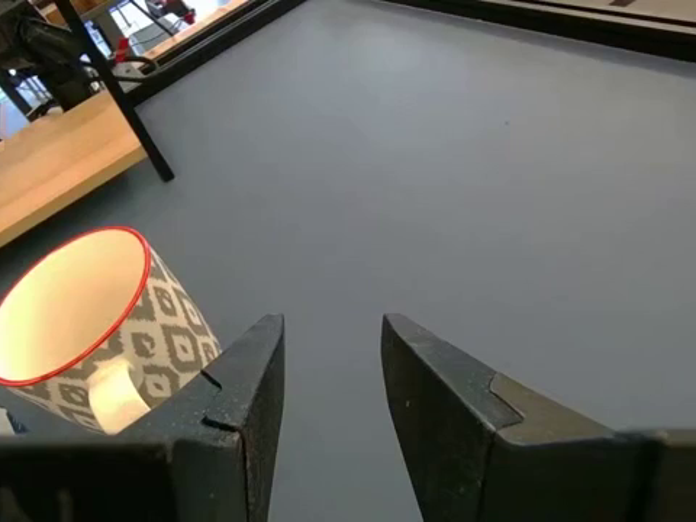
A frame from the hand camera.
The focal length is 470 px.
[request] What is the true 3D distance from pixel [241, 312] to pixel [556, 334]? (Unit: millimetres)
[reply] Estimated: 182 mm.
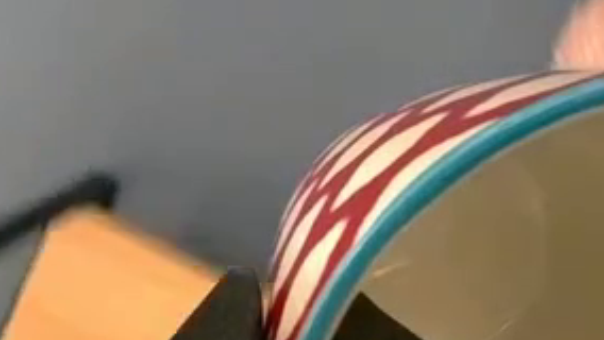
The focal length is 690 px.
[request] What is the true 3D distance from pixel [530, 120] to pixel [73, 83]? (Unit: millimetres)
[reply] Estimated: 242 mm.
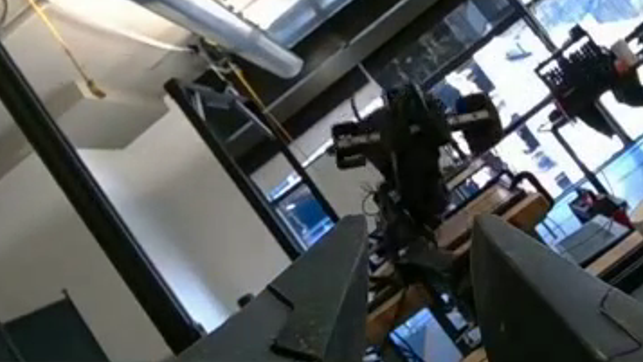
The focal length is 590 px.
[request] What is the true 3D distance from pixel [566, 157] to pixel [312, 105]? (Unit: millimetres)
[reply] Estimated: 1880 mm.
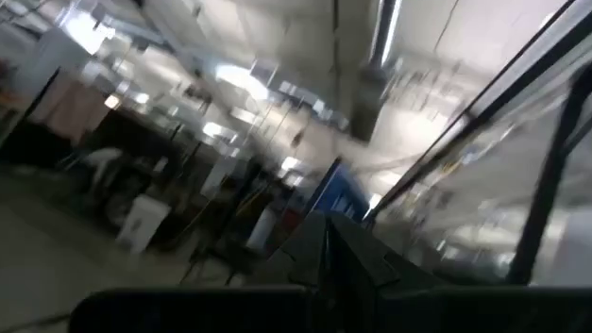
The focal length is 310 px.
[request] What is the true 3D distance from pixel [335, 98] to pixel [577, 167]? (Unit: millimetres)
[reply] Estimated: 2443 mm.
